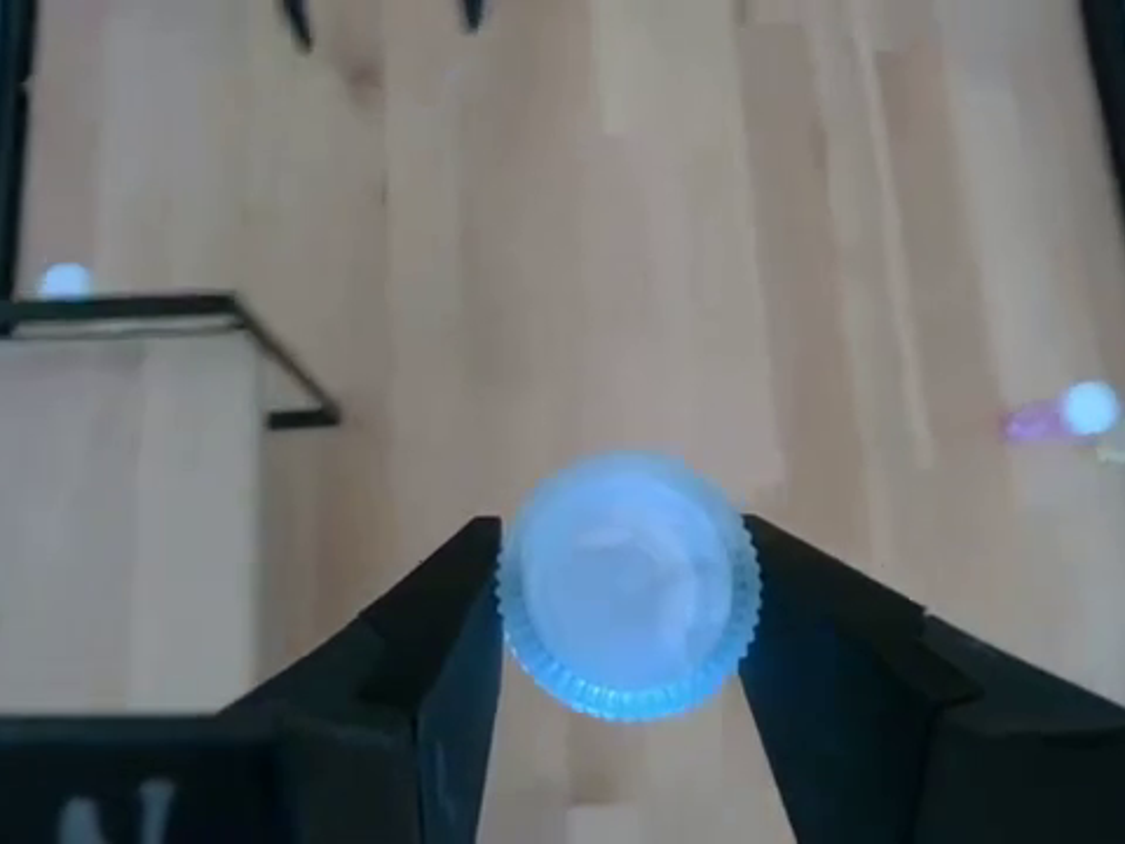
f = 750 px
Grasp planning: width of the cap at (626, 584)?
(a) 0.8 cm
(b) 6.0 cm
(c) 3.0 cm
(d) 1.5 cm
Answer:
c
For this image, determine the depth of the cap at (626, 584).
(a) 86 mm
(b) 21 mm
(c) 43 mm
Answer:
a
